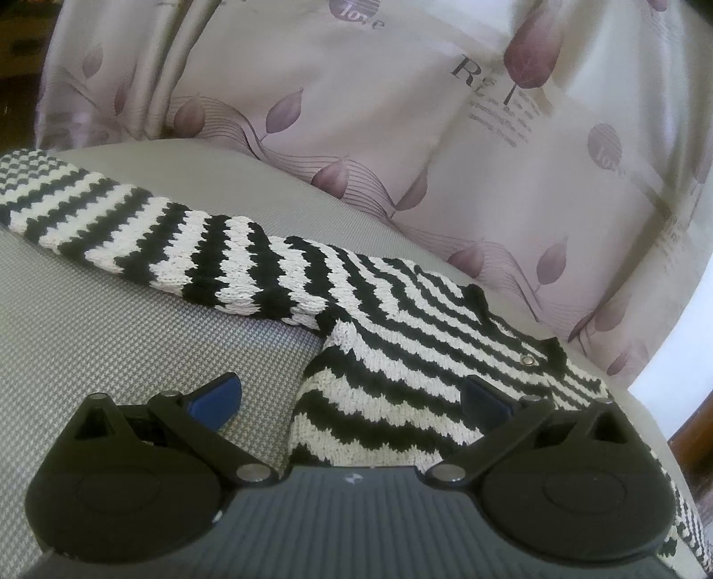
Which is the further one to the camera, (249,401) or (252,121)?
(252,121)

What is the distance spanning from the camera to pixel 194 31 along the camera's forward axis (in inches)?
14.37

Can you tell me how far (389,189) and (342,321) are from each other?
369 mm

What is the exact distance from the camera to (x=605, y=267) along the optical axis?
47.3cm

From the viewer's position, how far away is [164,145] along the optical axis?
1.253 feet

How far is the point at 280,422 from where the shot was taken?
147 millimetres

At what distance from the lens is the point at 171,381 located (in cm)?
13.3

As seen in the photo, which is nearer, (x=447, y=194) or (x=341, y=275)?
(x=341, y=275)

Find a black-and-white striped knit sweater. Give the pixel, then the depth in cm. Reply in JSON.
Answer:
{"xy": [401, 321], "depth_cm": 25.7}

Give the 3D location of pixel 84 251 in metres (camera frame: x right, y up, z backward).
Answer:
(-0.158, 0.026, -0.149)

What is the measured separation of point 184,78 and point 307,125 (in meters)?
0.235

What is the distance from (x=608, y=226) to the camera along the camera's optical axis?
0.445 metres

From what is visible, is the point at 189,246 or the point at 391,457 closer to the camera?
the point at 391,457

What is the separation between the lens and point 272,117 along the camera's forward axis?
19.18 inches

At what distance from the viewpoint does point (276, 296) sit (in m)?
0.192

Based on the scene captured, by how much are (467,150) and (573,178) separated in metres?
0.199

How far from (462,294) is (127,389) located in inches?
14.99

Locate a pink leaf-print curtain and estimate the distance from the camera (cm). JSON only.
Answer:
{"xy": [357, 134], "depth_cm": 48.1}

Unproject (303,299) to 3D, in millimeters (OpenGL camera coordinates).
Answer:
(-28, -3, -195)
